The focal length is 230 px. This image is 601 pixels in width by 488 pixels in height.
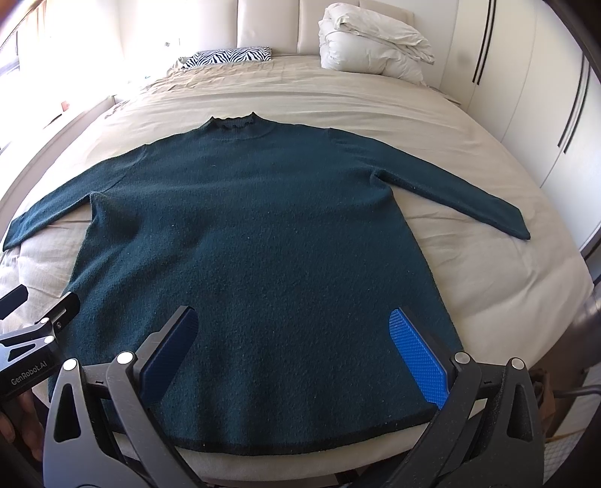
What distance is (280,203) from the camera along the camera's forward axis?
333 millimetres

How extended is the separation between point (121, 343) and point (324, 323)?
0.756ft

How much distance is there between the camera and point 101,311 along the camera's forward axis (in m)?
0.21

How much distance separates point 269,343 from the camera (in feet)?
0.70

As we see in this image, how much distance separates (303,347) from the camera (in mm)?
214

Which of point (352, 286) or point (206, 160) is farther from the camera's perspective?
point (206, 160)

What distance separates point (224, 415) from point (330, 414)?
0.10m

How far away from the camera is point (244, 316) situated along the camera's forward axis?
0.23 m

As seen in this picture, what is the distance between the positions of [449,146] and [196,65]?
1.64 m

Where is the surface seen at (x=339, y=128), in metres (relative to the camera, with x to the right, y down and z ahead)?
(0.107, -0.284, 0.523)

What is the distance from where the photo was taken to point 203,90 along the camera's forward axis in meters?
0.73

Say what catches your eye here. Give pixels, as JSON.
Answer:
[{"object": "bed", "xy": [507, 293]}]

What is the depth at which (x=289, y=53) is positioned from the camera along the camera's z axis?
1.38m

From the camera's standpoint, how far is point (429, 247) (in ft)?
1.04

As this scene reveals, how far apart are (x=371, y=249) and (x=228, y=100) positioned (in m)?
0.66

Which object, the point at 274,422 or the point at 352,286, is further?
the point at 352,286

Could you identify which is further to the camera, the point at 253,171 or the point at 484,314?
the point at 253,171

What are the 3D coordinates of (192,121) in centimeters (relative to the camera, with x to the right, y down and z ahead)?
(-28.1, -33.4, 52.8)
